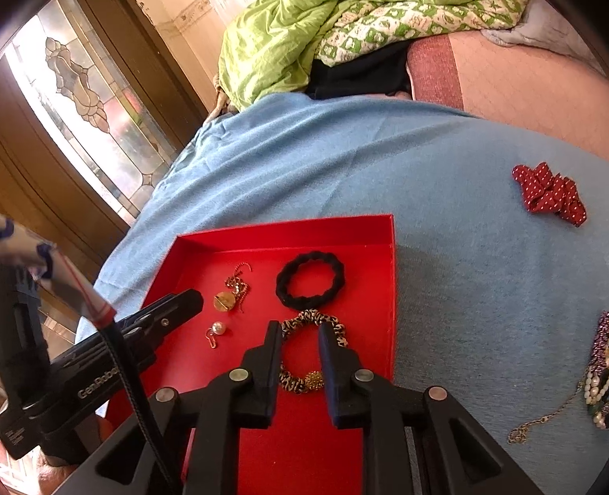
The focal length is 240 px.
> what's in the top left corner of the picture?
it's a decorative leaded glass panel set in a brown wooden frame.
> Point <372, 92> or the light blue cloth near <381, 159>: which one is farther away from the camera?
Of point <372, 92> and the light blue cloth near <381, 159>, the one farther from the camera is point <372, 92>.
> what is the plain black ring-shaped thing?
it's a black hair tie or stretchy bracelet.
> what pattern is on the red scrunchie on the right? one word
dotted
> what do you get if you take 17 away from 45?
28
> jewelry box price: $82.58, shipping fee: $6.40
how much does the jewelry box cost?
$82.58
